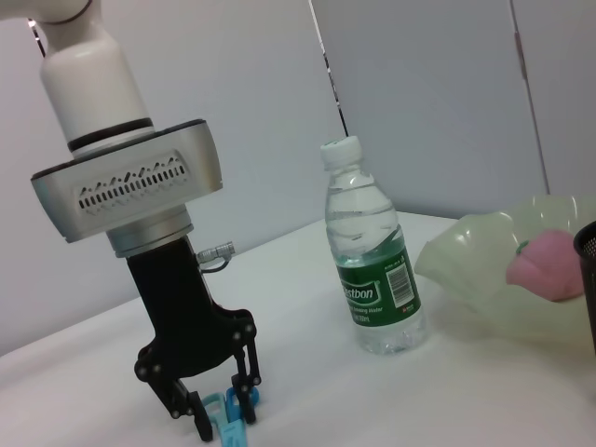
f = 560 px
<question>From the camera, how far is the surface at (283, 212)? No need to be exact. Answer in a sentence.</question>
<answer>That's 943 millimetres.</answer>
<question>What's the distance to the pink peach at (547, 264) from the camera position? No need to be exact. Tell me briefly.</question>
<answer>Close to 455 millimetres.</answer>
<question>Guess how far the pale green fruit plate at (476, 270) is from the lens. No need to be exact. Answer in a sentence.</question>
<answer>It's about 523 millimetres away.</answer>
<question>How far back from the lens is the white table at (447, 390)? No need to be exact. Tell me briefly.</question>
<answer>Maybe 399 millimetres.</answer>
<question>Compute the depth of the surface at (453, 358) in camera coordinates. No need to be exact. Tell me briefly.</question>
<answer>Somewhere near 437 millimetres.</answer>
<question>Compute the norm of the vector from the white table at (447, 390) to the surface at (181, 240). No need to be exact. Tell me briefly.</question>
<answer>Roughly 212 millimetres in a straight line.</answer>
